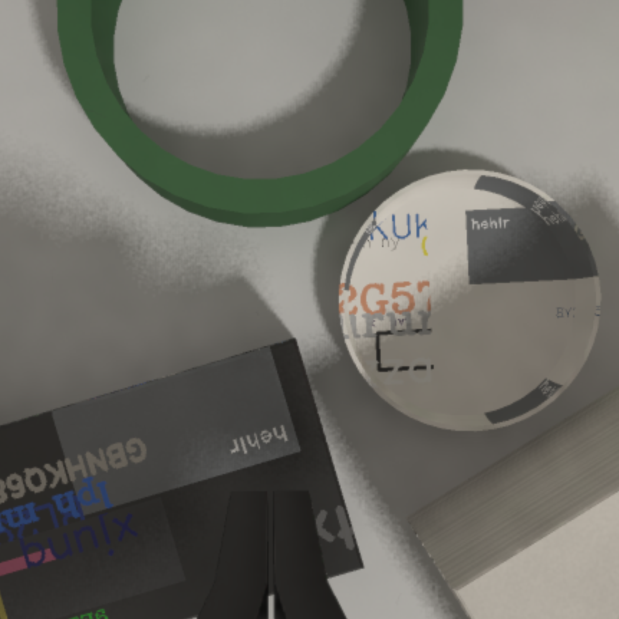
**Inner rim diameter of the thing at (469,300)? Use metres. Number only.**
0.06

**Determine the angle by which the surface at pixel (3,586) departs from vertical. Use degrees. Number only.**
90

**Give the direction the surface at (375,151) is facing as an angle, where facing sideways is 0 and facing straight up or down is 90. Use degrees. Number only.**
90

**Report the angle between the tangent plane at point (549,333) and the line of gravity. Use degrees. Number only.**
90

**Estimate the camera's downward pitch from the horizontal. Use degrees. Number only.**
87

